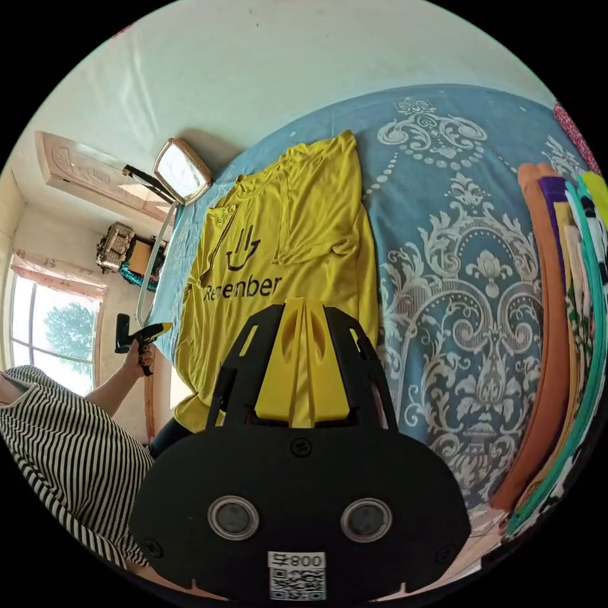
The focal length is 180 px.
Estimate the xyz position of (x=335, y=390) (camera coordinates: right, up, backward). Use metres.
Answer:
(0.012, -0.034, -0.067)

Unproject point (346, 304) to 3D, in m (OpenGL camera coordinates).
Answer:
(0.066, -0.001, -0.277)

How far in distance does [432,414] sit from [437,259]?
8.33 inches

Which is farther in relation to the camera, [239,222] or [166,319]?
[166,319]

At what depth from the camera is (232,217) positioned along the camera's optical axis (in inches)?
23.06

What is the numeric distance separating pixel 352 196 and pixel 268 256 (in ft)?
0.753

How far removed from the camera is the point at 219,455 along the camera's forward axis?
1.55 inches

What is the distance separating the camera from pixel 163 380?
2.363m

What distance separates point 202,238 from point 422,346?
815mm

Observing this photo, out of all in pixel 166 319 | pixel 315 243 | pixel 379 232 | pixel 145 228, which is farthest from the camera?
pixel 145 228

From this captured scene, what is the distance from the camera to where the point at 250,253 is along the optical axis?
1.532 feet

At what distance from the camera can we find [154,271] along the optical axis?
2190 millimetres

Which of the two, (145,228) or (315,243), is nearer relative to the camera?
(315,243)

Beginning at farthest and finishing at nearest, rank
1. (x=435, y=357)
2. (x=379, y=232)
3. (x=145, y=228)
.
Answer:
(x=145, y=228) → (x=379, y=232) → (x=435, y=357)

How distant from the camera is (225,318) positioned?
1.478 ft

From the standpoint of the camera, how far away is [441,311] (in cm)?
20.4

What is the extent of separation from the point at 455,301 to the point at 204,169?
1.226 metres

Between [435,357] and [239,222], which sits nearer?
[435,357]

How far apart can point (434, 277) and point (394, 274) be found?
0.190 ft

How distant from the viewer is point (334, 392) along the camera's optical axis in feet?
0.218

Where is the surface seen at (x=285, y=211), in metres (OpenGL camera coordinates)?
(-0.045, 0.229, -0.423)

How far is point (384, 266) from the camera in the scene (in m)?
0.259

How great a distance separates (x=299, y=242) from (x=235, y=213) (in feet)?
1.220
